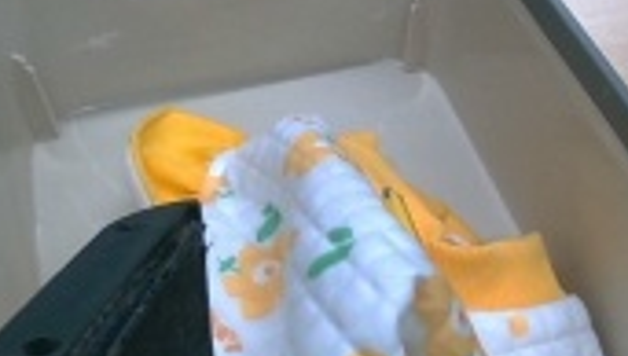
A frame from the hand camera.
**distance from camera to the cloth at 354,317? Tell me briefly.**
It's about 167 mm away.

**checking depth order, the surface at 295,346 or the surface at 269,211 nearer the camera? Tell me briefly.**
The closer one is the surface at 295,346.

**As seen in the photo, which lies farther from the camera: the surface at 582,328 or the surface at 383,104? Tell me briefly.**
The surface at 383,104, it's more distant.

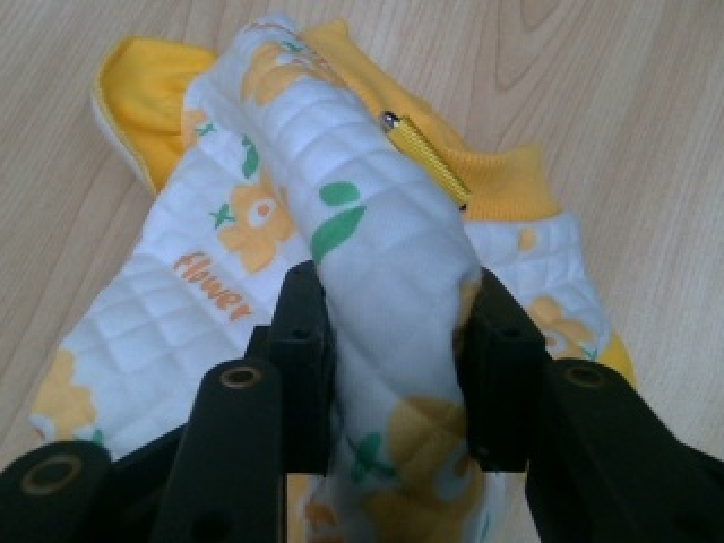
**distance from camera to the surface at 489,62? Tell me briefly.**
It's about 193 mm away.

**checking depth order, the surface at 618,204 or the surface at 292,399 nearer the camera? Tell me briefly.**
The closer one is the surface at 292,399.

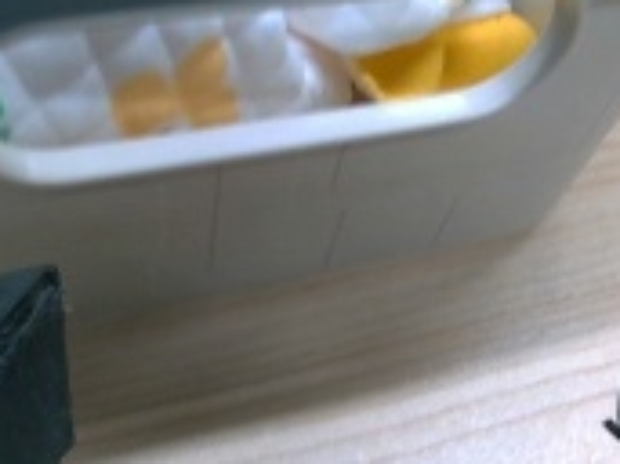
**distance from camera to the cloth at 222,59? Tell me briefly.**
It's about 134 mm away.

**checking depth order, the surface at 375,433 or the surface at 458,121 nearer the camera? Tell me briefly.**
The closer one is the surface at 458,121.

